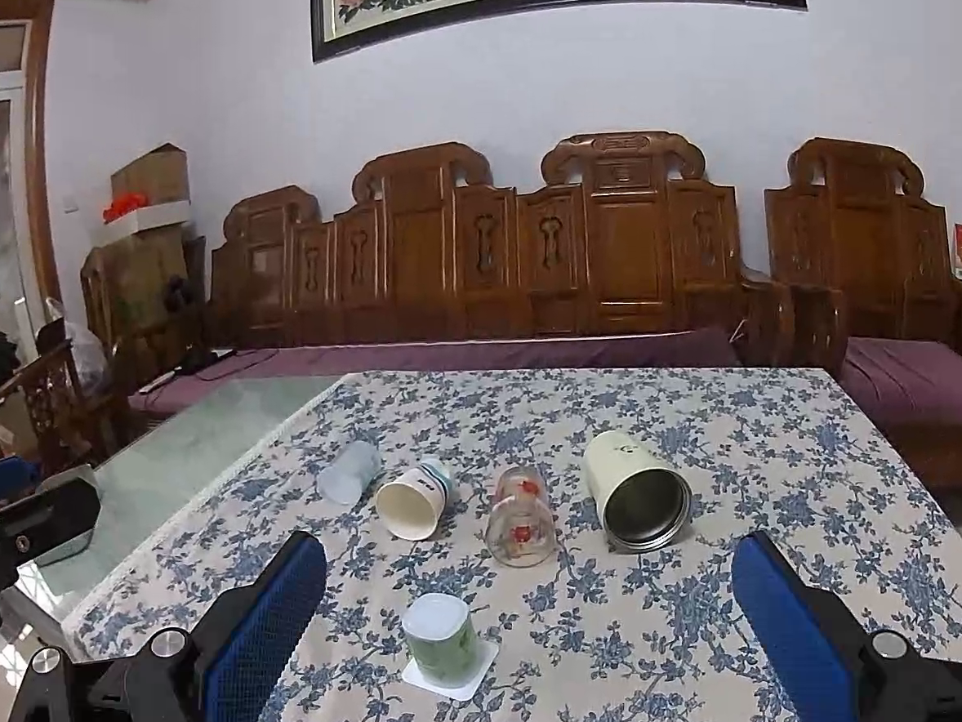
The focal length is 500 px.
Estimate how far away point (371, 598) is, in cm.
43.7
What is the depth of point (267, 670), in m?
0.077
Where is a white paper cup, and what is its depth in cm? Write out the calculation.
Location: (411, 505)
Edge pixels: (385, 524), (452, 480)
Size in the image = √((452 − 385)² + (524 − 480)²) = 80 px
True size ≈ 9.0 cm
Distance = focal length × true size ÷ size in the image = 500 × 9.0 ÷ 80 = 56.2 cm
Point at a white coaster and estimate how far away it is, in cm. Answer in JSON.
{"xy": [411, 675], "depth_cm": 35.1}
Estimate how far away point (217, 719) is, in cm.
5.6
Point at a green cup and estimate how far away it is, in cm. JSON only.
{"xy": [438, 623], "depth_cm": 33.2}
